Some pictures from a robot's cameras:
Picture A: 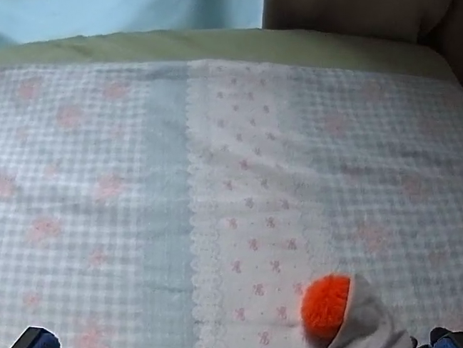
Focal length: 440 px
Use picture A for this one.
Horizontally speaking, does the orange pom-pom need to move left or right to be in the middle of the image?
left
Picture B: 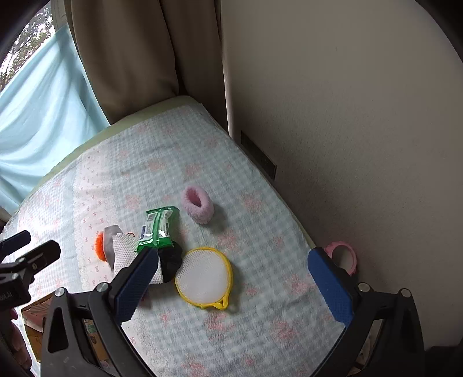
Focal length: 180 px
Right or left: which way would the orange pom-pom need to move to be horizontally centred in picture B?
right
